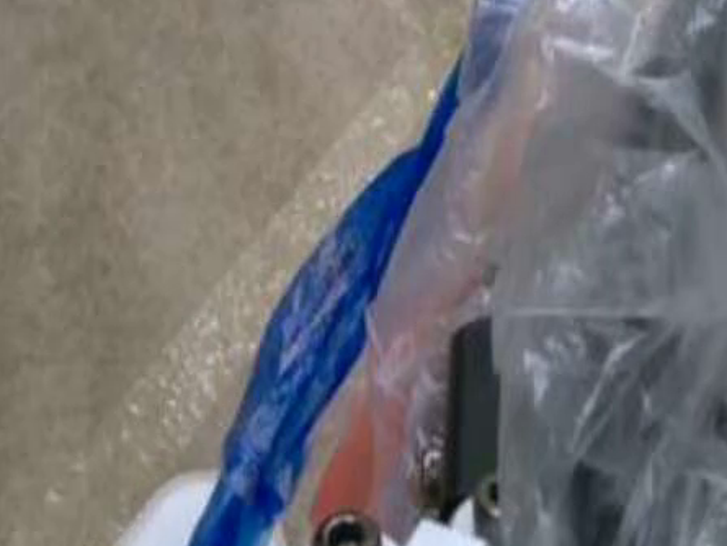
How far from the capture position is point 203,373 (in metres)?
0.51

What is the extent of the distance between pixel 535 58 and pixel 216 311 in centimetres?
44.5

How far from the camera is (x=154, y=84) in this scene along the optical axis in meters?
0.62

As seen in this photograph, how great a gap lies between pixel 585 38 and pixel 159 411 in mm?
421

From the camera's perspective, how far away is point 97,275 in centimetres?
52.2

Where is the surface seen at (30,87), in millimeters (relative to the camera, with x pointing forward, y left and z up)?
(582, 220, 93)

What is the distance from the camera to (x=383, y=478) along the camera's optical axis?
130 millimetres

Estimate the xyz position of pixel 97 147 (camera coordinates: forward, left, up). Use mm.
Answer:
(573, 175, 63)

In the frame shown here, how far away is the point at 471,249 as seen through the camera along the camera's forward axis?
12.5cm

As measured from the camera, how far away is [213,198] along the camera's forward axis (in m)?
0.59

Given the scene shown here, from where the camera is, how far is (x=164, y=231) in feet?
1.83

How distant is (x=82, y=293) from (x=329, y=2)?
13.46 inches

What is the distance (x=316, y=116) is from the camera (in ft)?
2.19

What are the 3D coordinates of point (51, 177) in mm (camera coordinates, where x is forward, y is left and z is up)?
(550, 196, 45)

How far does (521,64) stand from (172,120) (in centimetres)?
52.4

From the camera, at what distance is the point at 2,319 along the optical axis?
48.7cm
